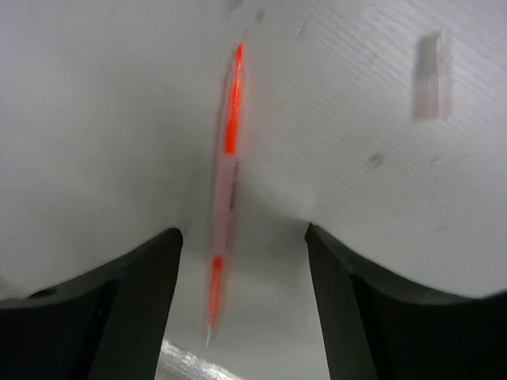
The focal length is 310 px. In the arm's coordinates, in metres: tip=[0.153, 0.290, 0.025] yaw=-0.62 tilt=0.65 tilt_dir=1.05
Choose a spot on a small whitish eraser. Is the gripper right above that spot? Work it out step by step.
Small whitish eraser: pixel (429, 75)
Spot straight below the gripper: (245, 228)
Error right in the image ≈ 0.080 m
Error up in the image ≈ 0.071 m
Image right, in the arm's axes = (cos(yaw), sin(yaw)) = (cos(-0.62), sin(-0.62)) = (0.814, -0.581)
Image up, in the arm's axes = (-sin(yaw), cos(yaw)) = (0.581, 0.814)
Move = error right × image right + error up × image up = 0.080 × (0.814, -0.581) + 0.071 × (0.581, 0.814) = (0.106, 0.011) m
Goal = tip + move = (0.153, 0.290) + (0.106, 0.011) = (0.259, 0.301) m
Length of the move = √(0.106² + 0.011²) = 0.107 m
Lined up (within 0.02 m)? 0.107 ≥ 0.02, so no
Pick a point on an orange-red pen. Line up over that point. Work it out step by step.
Orange-red pen: pixel (227, 182)
Spot straight below the gripper: (245, 228)
Error right in the image ≈ -0.007 m
Error up in the image ≈ 0.024 m
Image right, in the arm's axes = (cos(yaw), sin(yaw)) = (cos(-0.62), sin(-0.62)) = (0.814, -0.581)
Image up, in the arm's axes = (-sin(yaw), cos(yaw)) = (0.581, 0.814)
Move = error right × image right + error up × image up = -0.007 × (0.814, -0.581) + 0.024 × (0.581, 0.814) = (0.008, 0.024) m
Goal = tip + move = (0.153, 0.290) + (0.008, 0.024) = (0.161, 0.314) m
Length of the move = √(0.008² + 0.024²) = 0.025 m
Lined up to begin with (within 0.02 m)? 0.025 ≥ 0.02, so no
